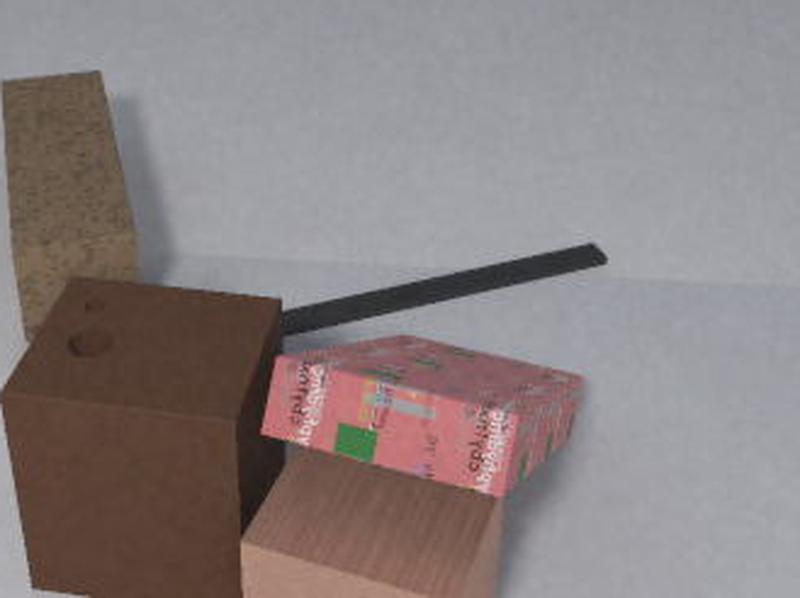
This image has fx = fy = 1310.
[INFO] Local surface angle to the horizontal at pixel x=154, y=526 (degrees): 90
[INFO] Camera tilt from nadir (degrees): 54
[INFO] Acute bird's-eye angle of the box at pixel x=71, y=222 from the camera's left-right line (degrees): 74
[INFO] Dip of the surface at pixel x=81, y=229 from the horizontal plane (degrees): 2
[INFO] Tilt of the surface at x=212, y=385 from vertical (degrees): 90
